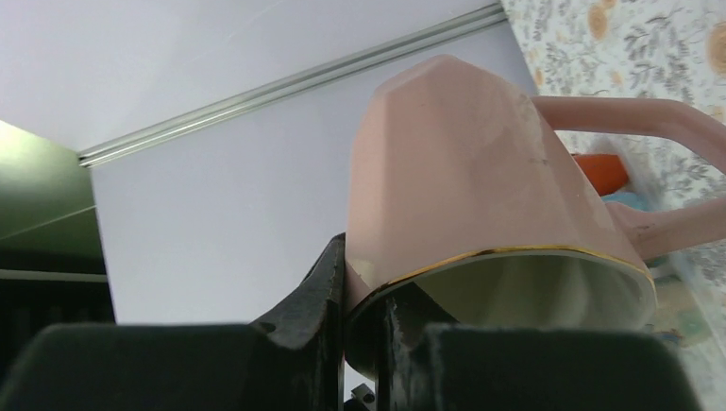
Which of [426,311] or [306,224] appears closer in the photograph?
[426,311]

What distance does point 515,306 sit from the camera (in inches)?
6.11

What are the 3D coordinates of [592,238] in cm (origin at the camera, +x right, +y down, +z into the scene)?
(5.8, 0.8, 10.2)

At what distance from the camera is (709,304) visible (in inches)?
16.05

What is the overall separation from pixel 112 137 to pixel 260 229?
0.376 m

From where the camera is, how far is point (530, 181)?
0.366ft

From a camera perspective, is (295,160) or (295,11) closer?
(295,11)

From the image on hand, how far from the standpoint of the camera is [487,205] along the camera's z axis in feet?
0.350

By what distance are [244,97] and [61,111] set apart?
324 millimetres

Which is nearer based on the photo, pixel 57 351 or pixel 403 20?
pixel 57 351

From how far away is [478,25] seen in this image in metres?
0.785

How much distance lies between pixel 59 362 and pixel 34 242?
1.983m

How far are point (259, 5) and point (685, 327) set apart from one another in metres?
0.689

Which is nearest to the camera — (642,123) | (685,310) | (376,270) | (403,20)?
(376,270)

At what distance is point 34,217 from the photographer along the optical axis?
1.379 metres

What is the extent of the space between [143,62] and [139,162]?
0.274 m

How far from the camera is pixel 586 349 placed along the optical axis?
0.033 metres

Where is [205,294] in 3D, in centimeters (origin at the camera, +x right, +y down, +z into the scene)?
(-31.4, 17.7, 81.2)

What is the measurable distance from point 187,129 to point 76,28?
0.977 feet

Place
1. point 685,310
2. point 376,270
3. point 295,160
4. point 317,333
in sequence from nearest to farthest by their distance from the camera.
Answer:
point 317,333 < point 376,270 < point 685,310 < point 295,160

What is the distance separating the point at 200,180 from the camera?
84.6cm

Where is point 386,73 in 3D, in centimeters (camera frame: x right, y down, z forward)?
(4.7, -26.4, 81.2)

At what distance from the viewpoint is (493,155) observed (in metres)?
0.120
